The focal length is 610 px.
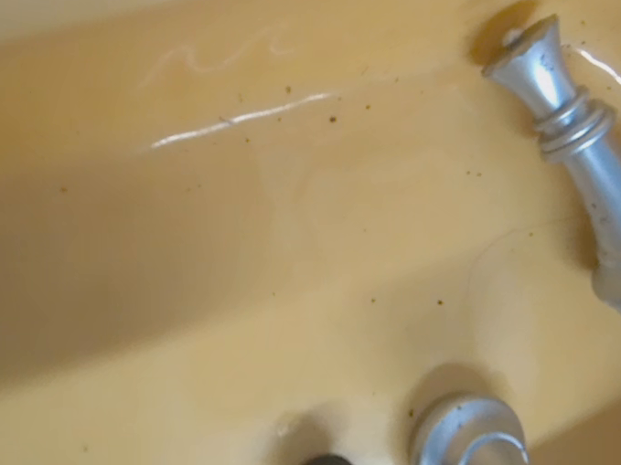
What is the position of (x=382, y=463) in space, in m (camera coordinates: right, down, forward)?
(0.016, 0.051, 0.146)

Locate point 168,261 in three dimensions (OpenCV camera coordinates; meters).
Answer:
(-0.029, 0.006, 0.123)

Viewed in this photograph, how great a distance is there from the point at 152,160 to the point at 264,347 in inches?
1.75

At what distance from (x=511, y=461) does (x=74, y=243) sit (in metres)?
0.100

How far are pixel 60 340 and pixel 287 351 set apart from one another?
0.155ft

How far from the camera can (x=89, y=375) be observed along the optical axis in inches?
4.76

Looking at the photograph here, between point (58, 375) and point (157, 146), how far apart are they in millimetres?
47

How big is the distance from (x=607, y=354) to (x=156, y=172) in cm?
12.2

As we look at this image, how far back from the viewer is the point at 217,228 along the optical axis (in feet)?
0.412

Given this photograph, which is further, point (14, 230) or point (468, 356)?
point (468, 356)

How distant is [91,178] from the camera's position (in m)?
0.115

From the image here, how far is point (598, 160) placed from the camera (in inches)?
5.42

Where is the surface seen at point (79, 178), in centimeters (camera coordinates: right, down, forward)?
(-4.5, -0.9, 11.4)

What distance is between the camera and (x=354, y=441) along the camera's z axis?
0.143m

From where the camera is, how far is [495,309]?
0.496 feet

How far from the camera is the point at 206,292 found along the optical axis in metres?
0.127

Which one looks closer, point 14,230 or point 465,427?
point 14,230

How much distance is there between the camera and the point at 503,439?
13.9 cm

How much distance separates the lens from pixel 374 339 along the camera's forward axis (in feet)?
0.464

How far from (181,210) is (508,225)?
0.255 ft
